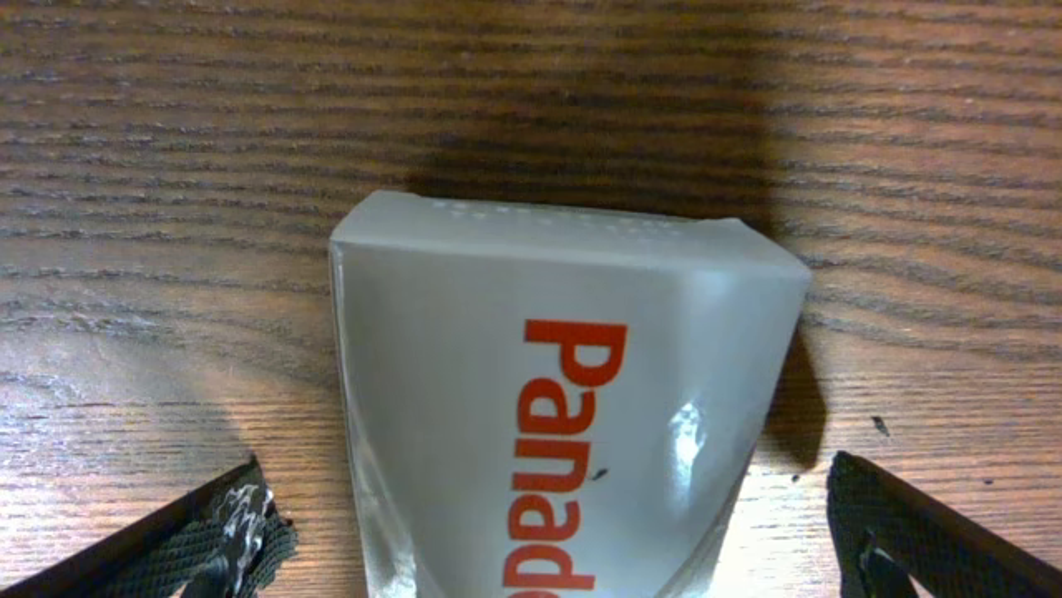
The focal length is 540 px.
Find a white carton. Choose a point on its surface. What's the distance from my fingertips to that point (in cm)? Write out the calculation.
Where the fingertips would meet: at (525, 495), depth ~ 9.5 cm
White carton: at (566, 334), depth ~ 5.8 cm
Forward = object depth - fingertip depth = 5.8 - 9.5 = -3.7 cm
Right of the fingertips ~ 0.5 cm
Down from the fingertips ~ -3.1 cm
Straight-line distance = sqrt(forward**2 + right**2 + down**2) = sqrt((-3.7)**2 + 0.5**2 + (-3.1)**2) = 4.9 cm
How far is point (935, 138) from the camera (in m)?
0.079
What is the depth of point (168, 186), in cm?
7.6
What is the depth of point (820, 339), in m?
0.092
